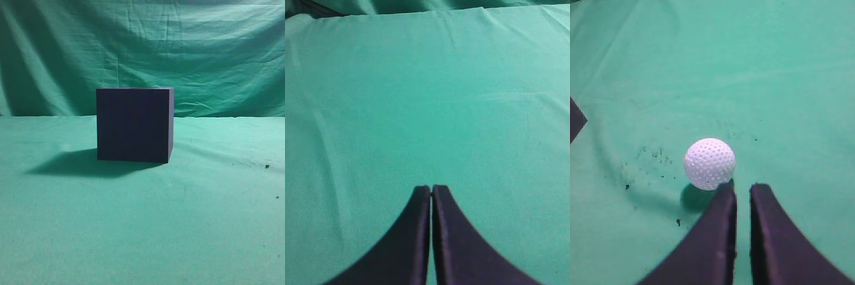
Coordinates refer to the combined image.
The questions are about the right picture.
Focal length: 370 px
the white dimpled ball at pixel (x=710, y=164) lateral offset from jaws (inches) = left: 0.8
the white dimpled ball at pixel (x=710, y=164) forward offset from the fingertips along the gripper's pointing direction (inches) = 4.9
